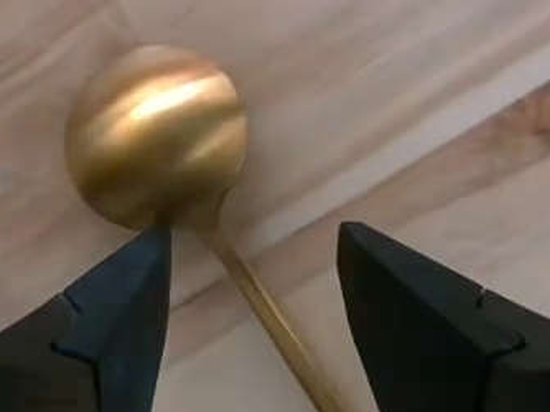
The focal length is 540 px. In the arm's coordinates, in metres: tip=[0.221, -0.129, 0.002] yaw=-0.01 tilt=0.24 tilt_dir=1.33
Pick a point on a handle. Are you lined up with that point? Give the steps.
Handle: pixel (305, 371)
Going straight down, the gripper lands at: (249, 226)
Offset right in the picture ≈ 0.014 m
Offset up in the picture ≈ -0.038 m
Picture right, in the arm's axes = (cos(yaw), sin(yaw)) = (cos(-0.01), sin(-0.01)) = (1.000, -0.010)
Picture up, in the arm's axes = (-sin(yaw), cos(yaw)) = (0.010, 1.000)
Move = offset right · picture right + offset up · picture up = 0.014 · (1.000, -0.010) + (-0.038) · (0.010, 1.000) = (0.014, -0.038) m
New position = tip + move = (0.221, -0.129) + (0.014, -0.038) = (0.235, -0.167) m
Length of the move = √(0.014² + (-0.038)²) = 0.040 m
Lined up (within 0.02 m)? 0.040 ≥ 0.02, so no
